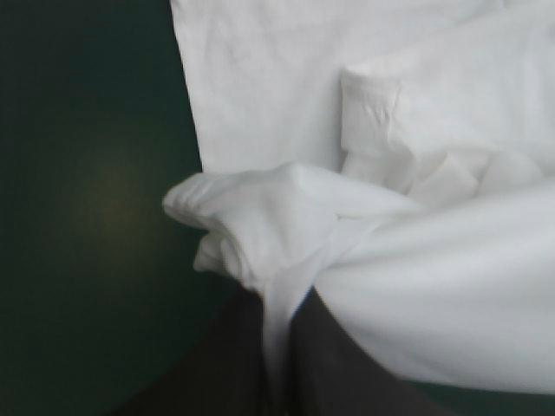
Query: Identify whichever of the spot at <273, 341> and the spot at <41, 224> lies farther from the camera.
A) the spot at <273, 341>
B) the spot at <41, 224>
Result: B
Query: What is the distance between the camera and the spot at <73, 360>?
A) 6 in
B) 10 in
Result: B
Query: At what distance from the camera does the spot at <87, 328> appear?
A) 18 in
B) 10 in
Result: B
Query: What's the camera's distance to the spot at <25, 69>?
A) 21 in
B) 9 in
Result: B
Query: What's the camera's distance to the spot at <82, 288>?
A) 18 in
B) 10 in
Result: B
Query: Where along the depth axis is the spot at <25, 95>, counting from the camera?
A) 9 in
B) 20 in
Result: A
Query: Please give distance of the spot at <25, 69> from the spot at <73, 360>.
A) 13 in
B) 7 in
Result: B
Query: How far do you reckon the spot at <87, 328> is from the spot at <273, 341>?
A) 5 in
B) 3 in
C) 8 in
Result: C
